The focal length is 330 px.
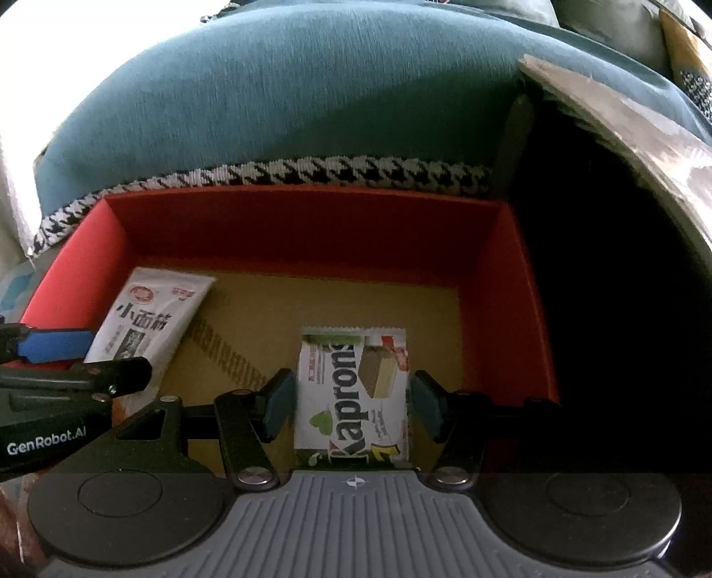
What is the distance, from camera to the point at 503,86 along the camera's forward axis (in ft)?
0.52

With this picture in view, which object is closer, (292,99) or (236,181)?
(292,99)

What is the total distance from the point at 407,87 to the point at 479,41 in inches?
2.54

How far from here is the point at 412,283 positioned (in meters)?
0.22

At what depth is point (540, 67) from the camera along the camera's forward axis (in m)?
0.13

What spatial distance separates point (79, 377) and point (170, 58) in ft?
0.64

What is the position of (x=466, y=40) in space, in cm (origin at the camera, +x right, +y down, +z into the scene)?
(6.9, -16.4, 15.2)

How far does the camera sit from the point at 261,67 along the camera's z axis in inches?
5.93

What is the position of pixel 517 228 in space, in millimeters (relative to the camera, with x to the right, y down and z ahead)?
(82, -37, 153)

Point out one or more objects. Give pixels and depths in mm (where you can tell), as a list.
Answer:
- dark table (623, 133)
- white packet (147, 320): 174 mm

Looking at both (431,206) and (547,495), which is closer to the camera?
(547,495)

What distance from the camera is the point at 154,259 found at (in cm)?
22.7

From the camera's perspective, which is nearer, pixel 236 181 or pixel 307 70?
pixel 307 70

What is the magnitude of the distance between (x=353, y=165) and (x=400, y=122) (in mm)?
40

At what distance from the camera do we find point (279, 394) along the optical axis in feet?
0.39

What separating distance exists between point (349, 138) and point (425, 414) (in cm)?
15.7

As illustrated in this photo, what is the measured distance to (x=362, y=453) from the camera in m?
0.14

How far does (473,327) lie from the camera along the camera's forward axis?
19.0 cm
